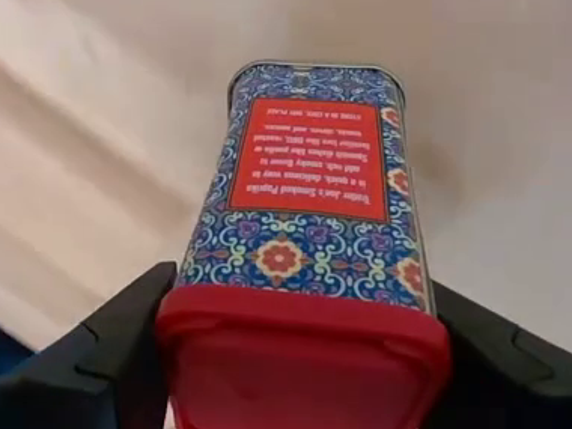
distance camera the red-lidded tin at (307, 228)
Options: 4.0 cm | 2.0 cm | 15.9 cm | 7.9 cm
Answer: 7.9 cm
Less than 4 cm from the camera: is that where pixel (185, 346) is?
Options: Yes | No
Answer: No
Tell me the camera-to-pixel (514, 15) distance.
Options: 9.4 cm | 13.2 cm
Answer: 13.2 cm
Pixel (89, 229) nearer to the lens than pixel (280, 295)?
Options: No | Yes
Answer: No
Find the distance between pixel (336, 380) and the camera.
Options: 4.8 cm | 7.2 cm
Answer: 7.2 cm
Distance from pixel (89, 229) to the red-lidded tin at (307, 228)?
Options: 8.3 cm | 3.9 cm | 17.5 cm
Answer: 17.5 cm
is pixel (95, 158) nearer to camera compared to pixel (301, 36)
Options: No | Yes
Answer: No
